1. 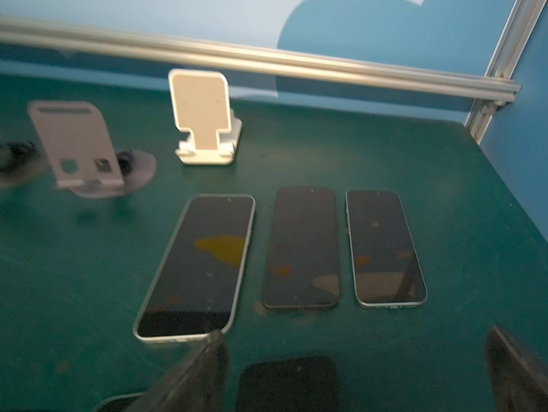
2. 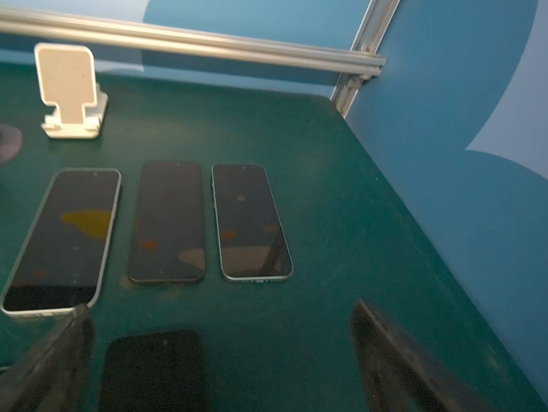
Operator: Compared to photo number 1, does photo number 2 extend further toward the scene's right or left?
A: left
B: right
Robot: B
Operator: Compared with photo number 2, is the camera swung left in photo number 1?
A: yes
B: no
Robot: A
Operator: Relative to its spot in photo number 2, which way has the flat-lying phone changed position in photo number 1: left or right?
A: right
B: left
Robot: A
